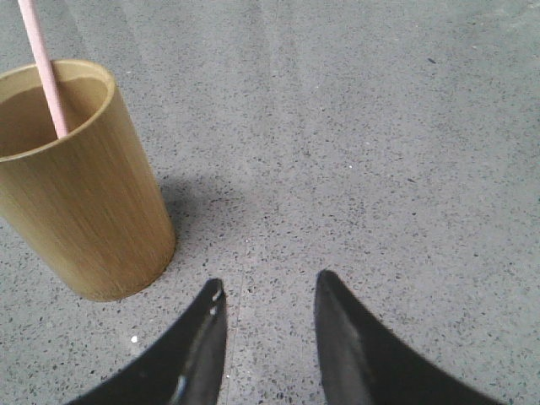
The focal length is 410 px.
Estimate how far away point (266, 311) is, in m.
0.260
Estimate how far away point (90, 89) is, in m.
0.234
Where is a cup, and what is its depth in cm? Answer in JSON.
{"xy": [81, 197], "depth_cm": 20.4}
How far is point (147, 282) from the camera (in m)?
0.274
